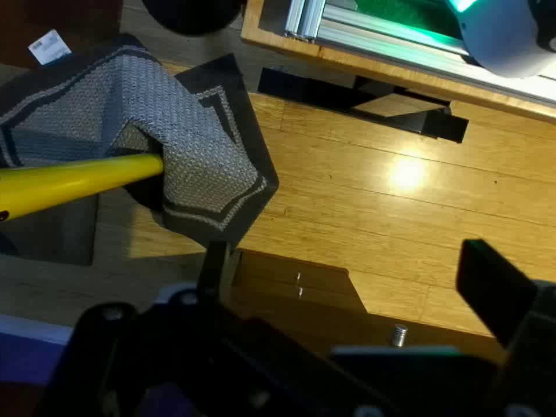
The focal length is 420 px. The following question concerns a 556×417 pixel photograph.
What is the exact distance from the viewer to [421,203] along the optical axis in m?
1.397

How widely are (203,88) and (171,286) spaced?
66.9 centimetres

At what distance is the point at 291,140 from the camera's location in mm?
1352

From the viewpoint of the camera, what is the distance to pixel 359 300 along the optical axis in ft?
3.852

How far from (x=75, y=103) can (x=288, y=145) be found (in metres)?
0.650

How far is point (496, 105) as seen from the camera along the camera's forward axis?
22.03 inches

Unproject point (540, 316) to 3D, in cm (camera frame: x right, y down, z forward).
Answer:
(6.3, 2.6, 10.4)

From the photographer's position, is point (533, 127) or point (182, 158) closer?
point (182, 158)

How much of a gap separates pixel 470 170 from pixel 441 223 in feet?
0.630

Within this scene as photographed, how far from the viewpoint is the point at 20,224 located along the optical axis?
138.0cm

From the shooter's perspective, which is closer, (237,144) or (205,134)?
(205,134)

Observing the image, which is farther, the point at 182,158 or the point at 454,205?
the point at 454,205

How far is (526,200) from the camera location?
1.399m

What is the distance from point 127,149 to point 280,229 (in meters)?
0.543

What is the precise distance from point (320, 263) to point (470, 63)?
39.40 inches

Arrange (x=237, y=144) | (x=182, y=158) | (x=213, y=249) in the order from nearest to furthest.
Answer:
(x=213, y=249)
(x=182, y=158)
(x=237, y=144)

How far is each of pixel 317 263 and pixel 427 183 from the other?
441mm

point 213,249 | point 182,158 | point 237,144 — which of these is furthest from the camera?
point 237,144

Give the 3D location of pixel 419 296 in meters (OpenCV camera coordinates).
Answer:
(0.480, 0.299, 1.460)

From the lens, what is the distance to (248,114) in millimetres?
1335

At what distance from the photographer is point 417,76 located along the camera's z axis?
20.45 inches

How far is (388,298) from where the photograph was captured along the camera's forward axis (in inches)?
57.60

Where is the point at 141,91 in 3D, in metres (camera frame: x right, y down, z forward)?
(-0.365, -0.314, 1.126)
